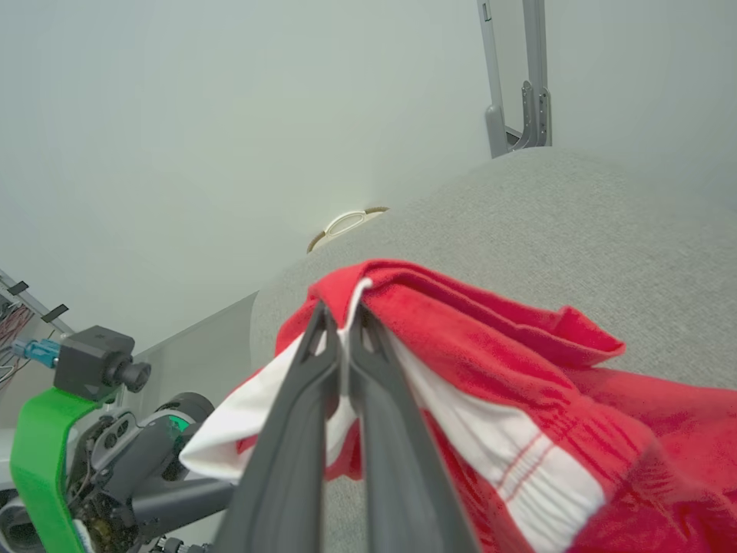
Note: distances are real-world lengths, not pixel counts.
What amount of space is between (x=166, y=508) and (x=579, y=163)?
0.49 meters

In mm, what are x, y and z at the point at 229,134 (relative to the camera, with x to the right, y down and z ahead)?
(-280, -289, 744)

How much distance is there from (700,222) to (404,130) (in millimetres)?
659

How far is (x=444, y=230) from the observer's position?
0.43 meters

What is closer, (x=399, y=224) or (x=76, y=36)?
(x=399, y=224)

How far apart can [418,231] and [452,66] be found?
585mm

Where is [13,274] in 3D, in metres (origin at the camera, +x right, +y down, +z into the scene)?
(-0.751, -0.004, 0.718)

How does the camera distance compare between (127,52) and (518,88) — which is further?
(518,88)

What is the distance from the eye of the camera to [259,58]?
69.1 centimetres

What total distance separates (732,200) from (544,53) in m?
0.48

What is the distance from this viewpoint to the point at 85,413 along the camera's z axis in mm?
181

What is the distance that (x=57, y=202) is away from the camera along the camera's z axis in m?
0.68

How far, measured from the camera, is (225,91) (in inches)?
27.47

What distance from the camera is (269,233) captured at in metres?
0.91

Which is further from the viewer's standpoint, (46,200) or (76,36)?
(46,200)

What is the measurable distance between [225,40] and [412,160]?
0.49 metres

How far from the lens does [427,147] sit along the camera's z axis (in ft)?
3.09

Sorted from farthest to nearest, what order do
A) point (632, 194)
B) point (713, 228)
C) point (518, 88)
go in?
point (518, 88)
point (632, 194)
point (713, 228)

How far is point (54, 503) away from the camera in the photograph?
16.2cm

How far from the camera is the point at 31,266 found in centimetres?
72.5

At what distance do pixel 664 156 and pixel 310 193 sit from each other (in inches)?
26.94

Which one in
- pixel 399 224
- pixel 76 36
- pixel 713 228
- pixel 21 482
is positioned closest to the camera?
pixel 21 482

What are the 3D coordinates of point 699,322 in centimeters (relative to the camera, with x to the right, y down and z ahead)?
(22.8, 3.2, 27.6)
